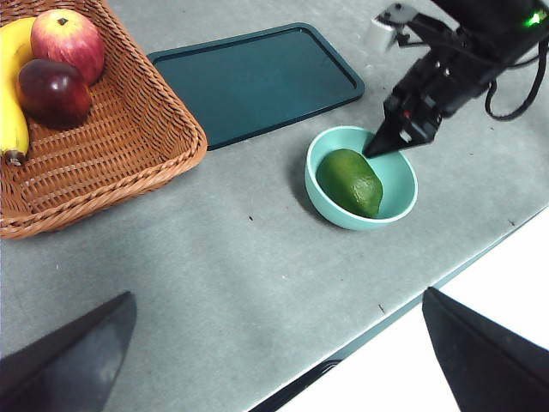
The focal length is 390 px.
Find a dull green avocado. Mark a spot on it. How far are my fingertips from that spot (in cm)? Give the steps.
Where the fingertips would meet: pixel (283, 299), depth ≈ 12.3 cm
Dull green avocado: pixel (350, 182), depth ≈ 40.2 cm
Forward = object depth - fingertip depth = 40.2 - 12.3 = 27.9 cm
Right of the fingertips ≈ 7.1 cm
Down from the fingertips ≈ -5.4 cm
Total distance = sqrt(forward^2 + right^2 + down^2) = sqrt(27.9^2 + 7.1^2 + (-5.4)^2) = 29.3 cm
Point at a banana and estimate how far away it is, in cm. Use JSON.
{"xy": [9, 94], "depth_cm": 36.9}
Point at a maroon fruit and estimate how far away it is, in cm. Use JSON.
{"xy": [52, 90], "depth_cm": 36.3}
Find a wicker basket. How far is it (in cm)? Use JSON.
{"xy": [129, 146], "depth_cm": 41.3}
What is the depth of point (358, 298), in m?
0.38
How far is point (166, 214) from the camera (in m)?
0.39
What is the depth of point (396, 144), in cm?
41.8
